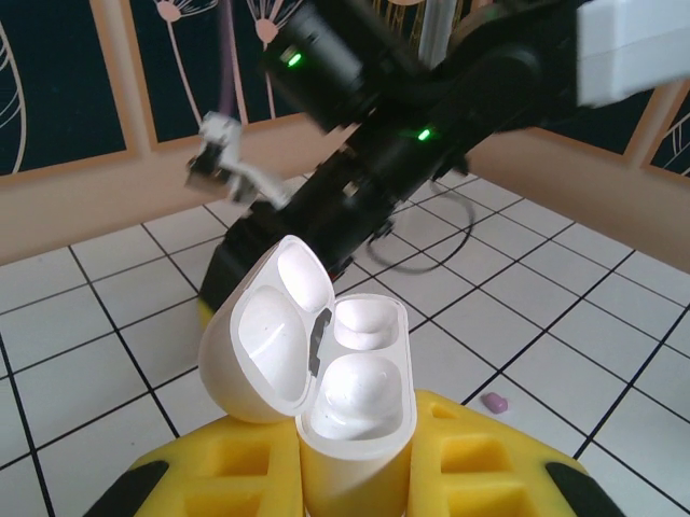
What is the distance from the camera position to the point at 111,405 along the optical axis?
397 millimetres

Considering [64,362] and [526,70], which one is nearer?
[526,70]

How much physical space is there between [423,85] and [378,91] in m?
0.026

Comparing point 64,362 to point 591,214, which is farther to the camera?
point 591,214

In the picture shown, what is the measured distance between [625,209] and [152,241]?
768 mm

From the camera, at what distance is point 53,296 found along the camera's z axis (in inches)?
19.92

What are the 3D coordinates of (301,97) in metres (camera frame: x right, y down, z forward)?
(-0.024, -0.095, 0.247)

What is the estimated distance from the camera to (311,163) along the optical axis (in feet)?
2.704

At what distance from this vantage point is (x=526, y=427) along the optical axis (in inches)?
16.06

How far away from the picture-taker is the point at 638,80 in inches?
8.19

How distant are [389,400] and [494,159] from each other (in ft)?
2.904

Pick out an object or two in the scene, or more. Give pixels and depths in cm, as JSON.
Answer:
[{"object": "white charging case", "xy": [358, 404], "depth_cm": 8.0}, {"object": "pale purple earbud", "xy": [495, 403], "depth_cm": 41.7}]

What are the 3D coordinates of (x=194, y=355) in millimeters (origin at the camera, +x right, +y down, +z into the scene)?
(-157, 101, 450)

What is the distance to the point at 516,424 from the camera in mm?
408

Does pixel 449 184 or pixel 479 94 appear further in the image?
pixel 449 184

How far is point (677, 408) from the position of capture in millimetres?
435

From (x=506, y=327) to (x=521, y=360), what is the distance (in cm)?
5.0

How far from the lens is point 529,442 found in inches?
2.65
